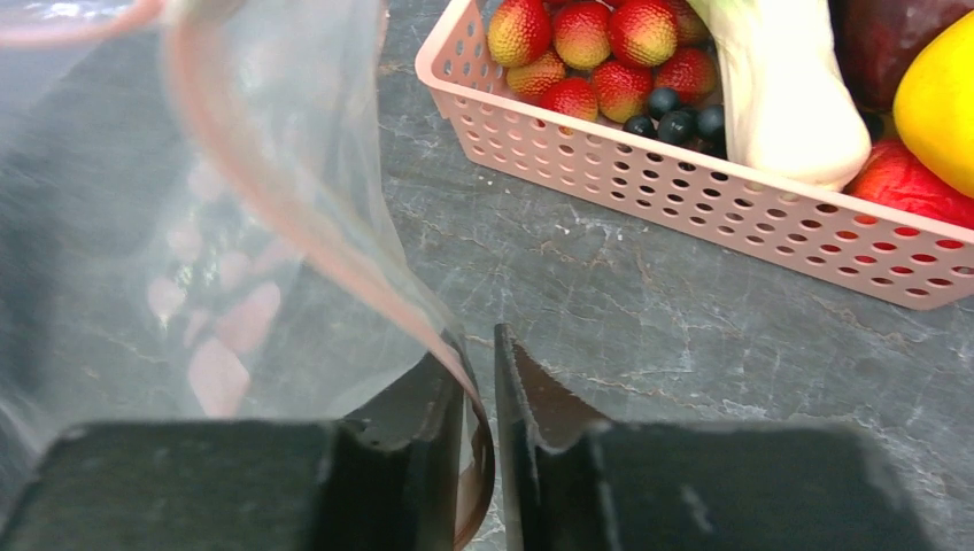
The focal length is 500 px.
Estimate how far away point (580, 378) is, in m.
0.268
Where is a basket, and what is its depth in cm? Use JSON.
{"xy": [689, 172], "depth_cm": 22.7}
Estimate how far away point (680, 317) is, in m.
0.271
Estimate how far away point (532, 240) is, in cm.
30.2
